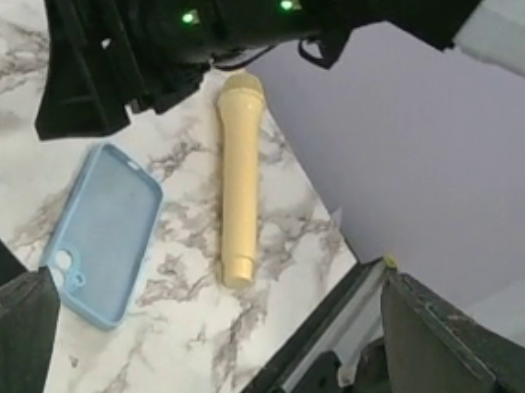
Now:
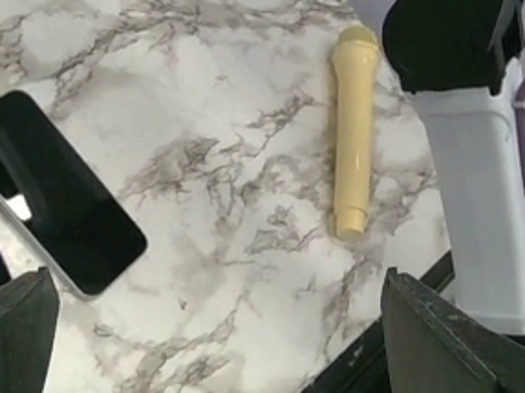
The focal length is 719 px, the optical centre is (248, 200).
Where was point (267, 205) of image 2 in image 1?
[157, 254]
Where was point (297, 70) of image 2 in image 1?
[184, 115]
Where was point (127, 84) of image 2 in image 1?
[14, 129]
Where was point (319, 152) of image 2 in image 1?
[206, 199]
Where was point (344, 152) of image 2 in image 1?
[232, 199]
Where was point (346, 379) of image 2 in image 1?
out of view
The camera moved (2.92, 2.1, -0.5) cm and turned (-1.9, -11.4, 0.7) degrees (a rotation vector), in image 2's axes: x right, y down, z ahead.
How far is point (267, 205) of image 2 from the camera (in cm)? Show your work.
Match in image 1: (157, 254)
Lens distortion: small
Without the rotation = (157, 254) rotated by (1.9, 11.4, -0.7) degrees = (301, 230)
Shift in x = 301 - 267 = 34 px
Pixels from centre = 301 - 248 = 53 px
Depth = (focal length × move right - pixels from centre × move ahead) / shift = (719 × 2.92 - 53 × (-0.5)) / 34 = (2099.48 - (-26.5)) / 34 = 2125.98 / 34 = 62.5 cm
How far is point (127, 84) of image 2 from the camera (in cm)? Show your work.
Match in image 1: (14, 129)
Lens distortion: small
Without the rotation = (14, 129) rotated by (1.9, 11.4, -0.7) degrees = (163, 110)
Shift in x = 163 - 127 = 36 px
Pixels from centre = 163 - 248 = -85 px
Depth = (focal length × move right - pixels from centre × move ahead) / shift = (719 × 2.92 - (-85) × (-0.5)) / 36 = (2099.48 - 42.5) / 36 = 2056.98 / 36 = 57.1 cm
